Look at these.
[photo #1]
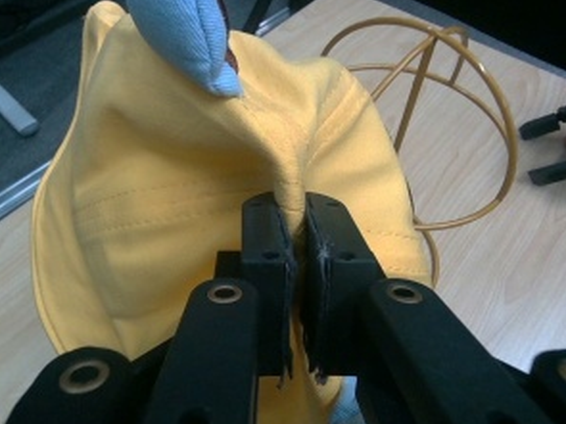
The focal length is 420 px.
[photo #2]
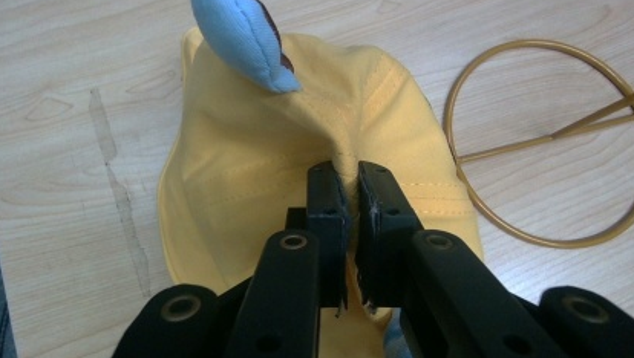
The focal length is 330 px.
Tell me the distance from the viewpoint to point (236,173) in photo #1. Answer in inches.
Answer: 5.1
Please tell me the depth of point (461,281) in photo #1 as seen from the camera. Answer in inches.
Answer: 17.3
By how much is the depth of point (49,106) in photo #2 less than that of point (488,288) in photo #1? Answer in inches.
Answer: 8.1
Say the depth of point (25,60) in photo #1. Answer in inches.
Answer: 62.8
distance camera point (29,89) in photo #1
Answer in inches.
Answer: 59.1
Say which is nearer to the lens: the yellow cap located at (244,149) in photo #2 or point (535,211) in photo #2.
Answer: yellow cap located at (244,149) in photo #2
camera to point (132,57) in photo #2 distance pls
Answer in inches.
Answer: 9.5
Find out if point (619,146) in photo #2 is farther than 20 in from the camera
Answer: Nope
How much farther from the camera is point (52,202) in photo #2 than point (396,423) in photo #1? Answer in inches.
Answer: 5.9
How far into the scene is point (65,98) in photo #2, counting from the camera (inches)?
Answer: 9.1
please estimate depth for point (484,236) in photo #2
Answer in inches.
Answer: 8.9
